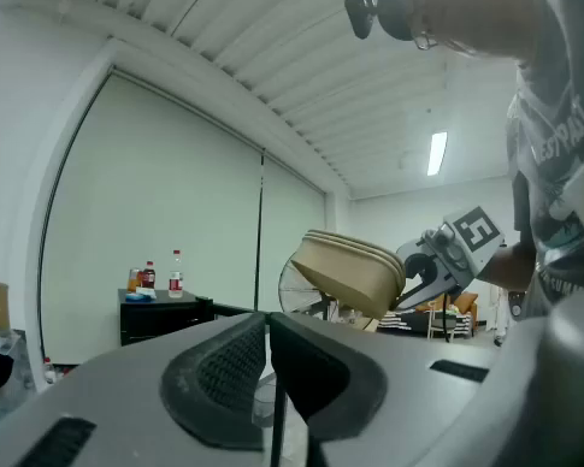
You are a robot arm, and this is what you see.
Estimate depth: the container near 348,272. That's 0.23 m.
Is the spot at pixel 353,196 further back in the scene than the spot at pixel 172,284? Answer yes or no. yes
Please report the distance between the lens and the fridge near 163,314. I'd say 0.57 m.
Please tell me the depth of the spot at pixel 294,137 as seen from the camera. That's 2.12 m.
With the spot at pixel 346,117 as zero, what's the depth of the spot at pixel 384,235? The gap is 1.64 m.
depth from camera for the spot at pixel 254,223 It's about 1.77 m away.
